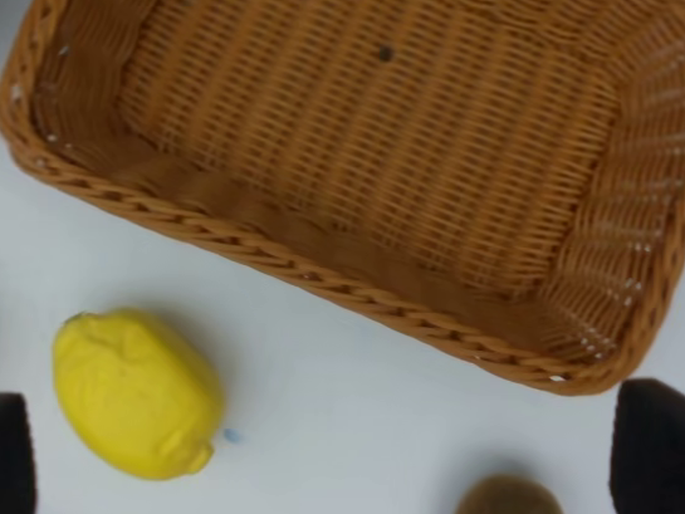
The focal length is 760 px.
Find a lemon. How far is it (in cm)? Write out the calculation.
Position in the image: (141, 397)
Opposite edges: (66, 323), (206, 463)
Span in pixels = √((206 - 66)² + (463 - 323)²) = 198 px
Actual span ≈ 9.3 cm
Distance from the camera = focal length · actual span / span in pixels = 760 · 9.3 / 198 = 35.7 cm
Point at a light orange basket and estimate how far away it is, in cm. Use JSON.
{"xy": [434, 126], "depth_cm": 40.3}
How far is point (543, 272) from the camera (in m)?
0.401
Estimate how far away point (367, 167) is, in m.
0.396
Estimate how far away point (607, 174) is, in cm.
39.4
